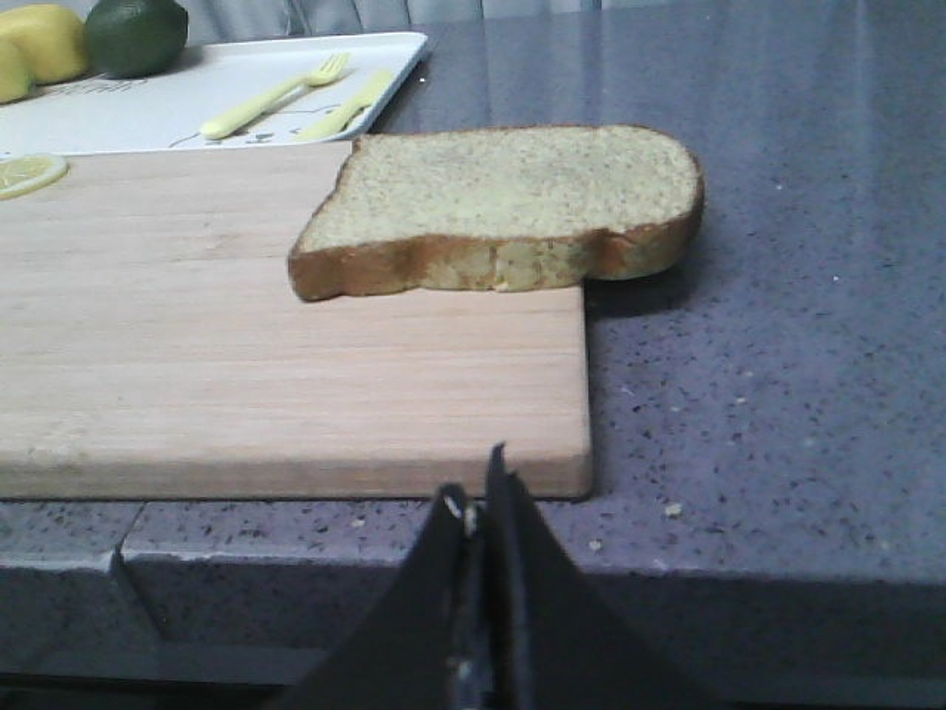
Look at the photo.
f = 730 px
how far should the hand go to the side and up or down to be in front of the bread near column 503, row 207
Use a full sentence.
The gripper is lined up with the bread near column 503, row 207 once it moves 0.009 meters to the right and 0.022 meters up.
Which direction and how far sideways to align the fingertips with the wooden board near column 268, row 372? Use a full sentence.
Centering the tool tip on the wooden board near column 268, row 372 calls for a sideways translation of 0.064 meters to the left.
